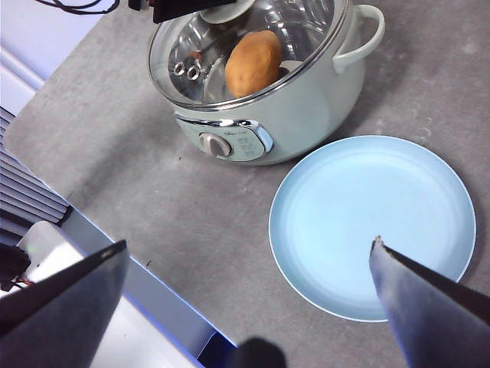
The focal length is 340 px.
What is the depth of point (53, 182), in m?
0.611
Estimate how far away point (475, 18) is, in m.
0.436
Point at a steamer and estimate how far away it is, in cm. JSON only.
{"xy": [290, 116], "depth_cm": 35.9}
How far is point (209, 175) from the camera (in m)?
0.486
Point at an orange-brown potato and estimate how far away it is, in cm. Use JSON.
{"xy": [253, 64], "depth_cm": 40.7}
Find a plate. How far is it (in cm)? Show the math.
Location: (370, 226)
Edges: (282, 274), (458, 175)
Size in pixels = √((458 - 282)² + (274 - 175)²) = 202 px
Physical size ≈ 20.0 cm
Distance = focal length × physical size / size in pixels = 340 × 20.0 / 202 = 33.7 cm
